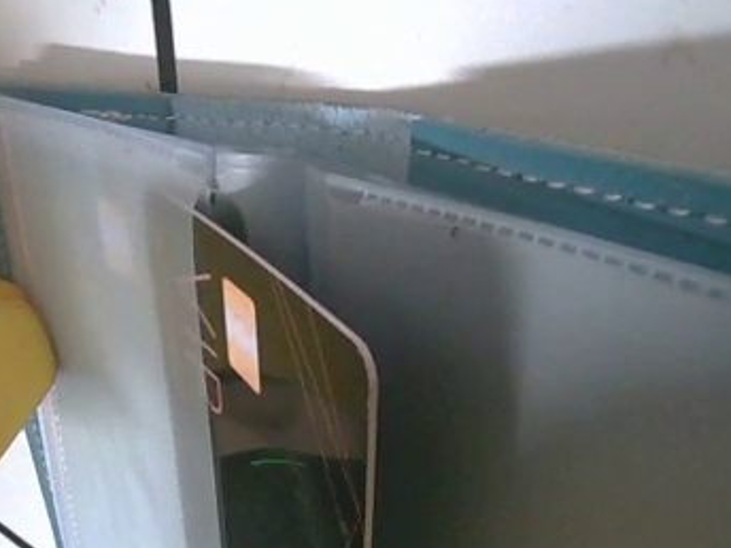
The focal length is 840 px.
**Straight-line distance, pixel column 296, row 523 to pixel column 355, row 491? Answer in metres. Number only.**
0.016

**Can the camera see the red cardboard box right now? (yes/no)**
No

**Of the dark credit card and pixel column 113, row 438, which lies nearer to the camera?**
dark credit card

